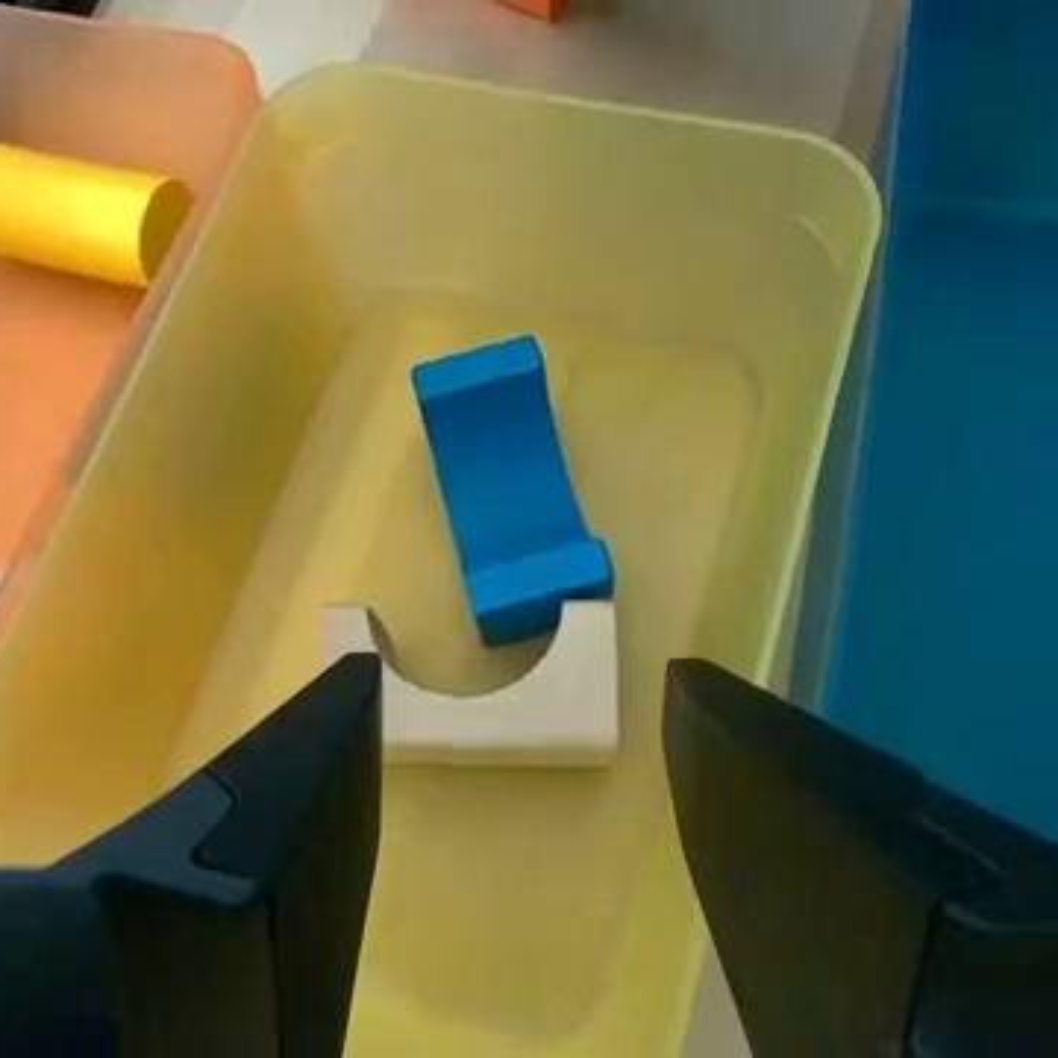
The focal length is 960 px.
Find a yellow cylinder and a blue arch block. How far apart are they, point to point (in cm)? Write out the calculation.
Yellow cylinder: pixel (66, 216), depth ≈ 24.8 cm
Blue arch block: pixel (501, 483), depth ≈ 20.7 cm
Gap in the image plane ≈ 13.1 cm
Depth gap = 24.8 - 20.7 = 4.1 cm
Total distance = sqrt(gap in the image plane^2 + depth gap^2) = sqrt(13.1^2 + 4.1^2) = 13.7 cm
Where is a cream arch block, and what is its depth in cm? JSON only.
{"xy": [559, 706], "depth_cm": 18.6}
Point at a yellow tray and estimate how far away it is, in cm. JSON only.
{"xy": [730, 265], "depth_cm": 21.0}
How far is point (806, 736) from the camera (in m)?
0.08
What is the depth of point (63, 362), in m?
0.27
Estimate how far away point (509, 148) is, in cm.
20.4
